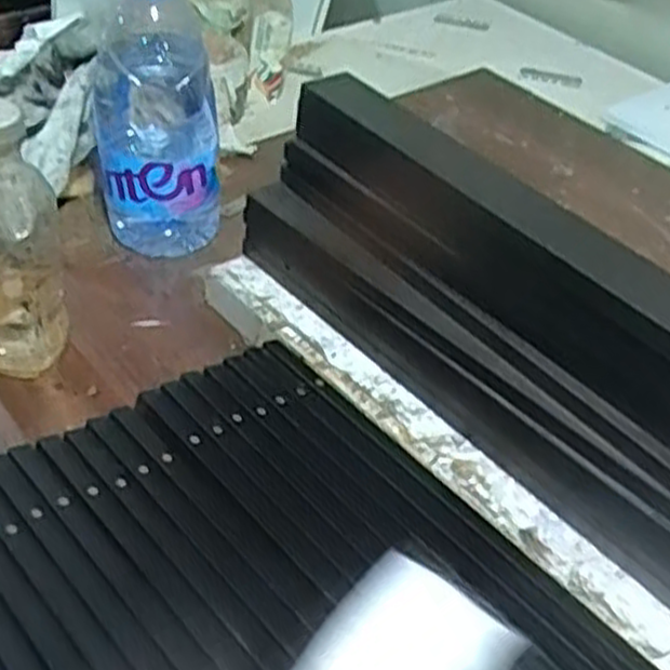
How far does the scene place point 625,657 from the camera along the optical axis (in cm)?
47.2

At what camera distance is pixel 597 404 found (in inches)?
19.02

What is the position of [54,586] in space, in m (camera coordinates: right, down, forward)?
(-0.161, 0.144, 0.490)

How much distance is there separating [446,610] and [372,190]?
0.278 meters

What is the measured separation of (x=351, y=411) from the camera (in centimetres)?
58.9

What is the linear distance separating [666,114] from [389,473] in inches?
26.89

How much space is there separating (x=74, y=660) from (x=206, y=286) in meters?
0.333

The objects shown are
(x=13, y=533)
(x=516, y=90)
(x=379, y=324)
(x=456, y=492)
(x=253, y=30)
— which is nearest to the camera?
(x=13, y=533)

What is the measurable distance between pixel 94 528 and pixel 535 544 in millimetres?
267

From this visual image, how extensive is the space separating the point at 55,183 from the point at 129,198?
0.094 metres

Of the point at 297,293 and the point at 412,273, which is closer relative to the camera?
the point at 412,273

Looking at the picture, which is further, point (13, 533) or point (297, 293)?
point (297, 293)

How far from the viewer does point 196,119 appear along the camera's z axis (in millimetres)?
681

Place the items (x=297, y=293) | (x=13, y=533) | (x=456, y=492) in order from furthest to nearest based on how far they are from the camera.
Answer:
(x=297, y=293), (x=456, y=492), (x=13, y=533)

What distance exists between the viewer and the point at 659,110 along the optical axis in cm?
102.1

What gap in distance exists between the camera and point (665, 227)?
834 mm

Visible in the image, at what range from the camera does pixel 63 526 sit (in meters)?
0.511

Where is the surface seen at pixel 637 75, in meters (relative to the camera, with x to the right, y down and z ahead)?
(0.388, -0.334, 1.091)

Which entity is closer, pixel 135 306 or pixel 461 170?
pixel 461 170

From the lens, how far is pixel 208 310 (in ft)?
2.323

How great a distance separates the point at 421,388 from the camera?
602mm

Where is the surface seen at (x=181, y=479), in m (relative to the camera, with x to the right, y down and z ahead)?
(-0.100, 0.093, 0.552)

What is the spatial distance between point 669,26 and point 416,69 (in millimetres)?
328
